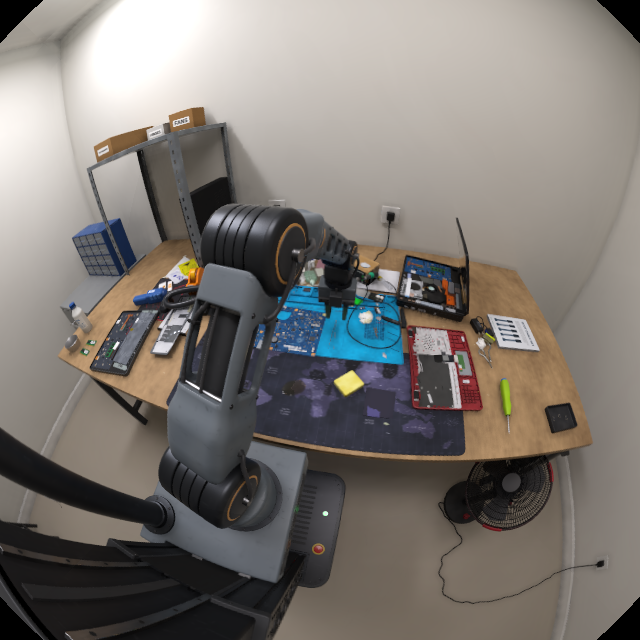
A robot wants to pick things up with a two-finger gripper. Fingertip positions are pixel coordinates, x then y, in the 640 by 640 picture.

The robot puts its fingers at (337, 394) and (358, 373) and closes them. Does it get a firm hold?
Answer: Yes

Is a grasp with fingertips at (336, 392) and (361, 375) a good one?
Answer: Yes

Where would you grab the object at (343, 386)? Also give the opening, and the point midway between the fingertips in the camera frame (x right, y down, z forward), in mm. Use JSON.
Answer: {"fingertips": [[334, 391], [361, 375]], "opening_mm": 88, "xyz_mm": [75, 166, 648]}

